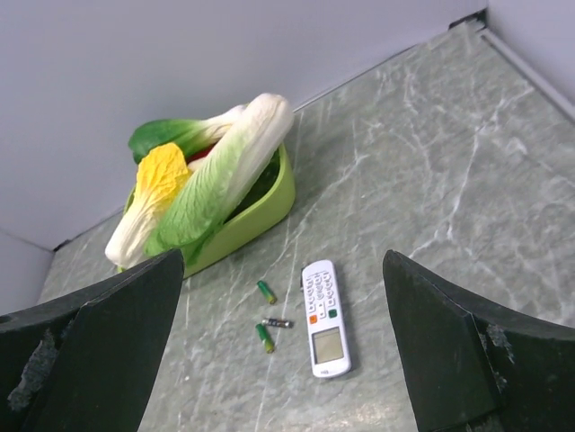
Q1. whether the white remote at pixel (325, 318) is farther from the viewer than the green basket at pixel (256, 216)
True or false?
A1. False.

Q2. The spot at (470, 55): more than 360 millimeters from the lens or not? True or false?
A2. True.

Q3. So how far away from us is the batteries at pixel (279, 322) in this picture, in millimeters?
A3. 473 millimeters.

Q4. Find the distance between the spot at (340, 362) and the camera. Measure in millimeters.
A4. 391 millimeters.

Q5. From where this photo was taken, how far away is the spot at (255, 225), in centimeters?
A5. 54.7 centimeters.

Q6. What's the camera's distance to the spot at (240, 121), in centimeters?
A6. 51.3 centimeters.

